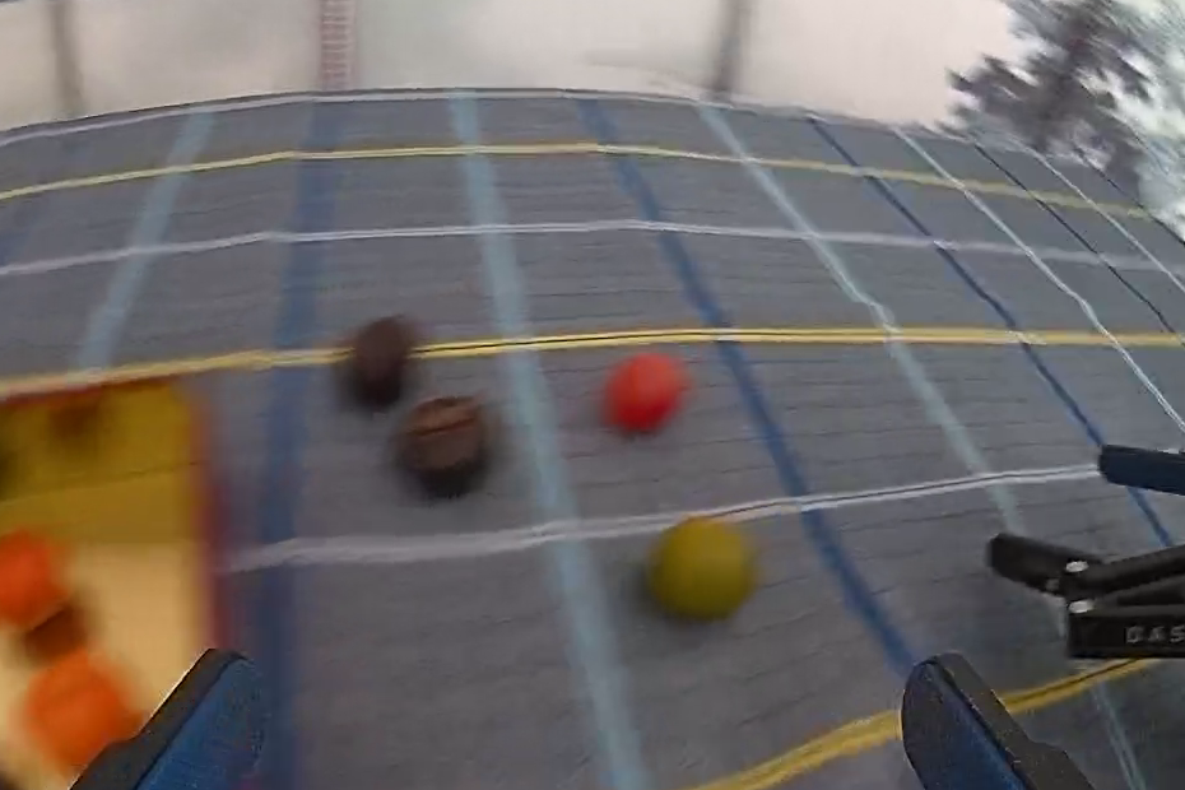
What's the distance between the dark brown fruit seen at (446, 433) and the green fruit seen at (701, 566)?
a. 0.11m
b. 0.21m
a. 0.11m
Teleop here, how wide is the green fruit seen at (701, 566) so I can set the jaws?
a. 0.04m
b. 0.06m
a. 0.04m
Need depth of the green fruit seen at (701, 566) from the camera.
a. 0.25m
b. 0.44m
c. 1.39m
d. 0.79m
a. 0.25m
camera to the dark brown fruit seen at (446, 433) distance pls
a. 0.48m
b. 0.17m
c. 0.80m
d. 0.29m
d. 0.29m
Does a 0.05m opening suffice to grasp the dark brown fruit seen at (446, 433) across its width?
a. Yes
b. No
a. Yes
